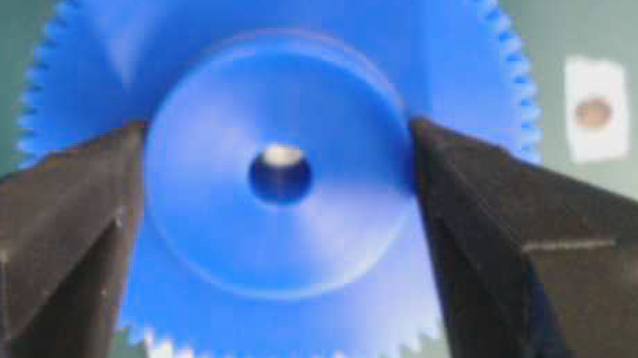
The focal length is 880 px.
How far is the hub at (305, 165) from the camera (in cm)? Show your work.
True size ≈ 4.6 cm
Edge pixels: (146, 165), (409, 165)
Size in pixels = 409 - 146 = 263 px
Distance = focal length * true size / size in pixels = 880 * 4.6 / 263 = 15.4 cm
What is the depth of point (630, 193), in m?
0.279
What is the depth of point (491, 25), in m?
0.163
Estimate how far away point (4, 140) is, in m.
0.280
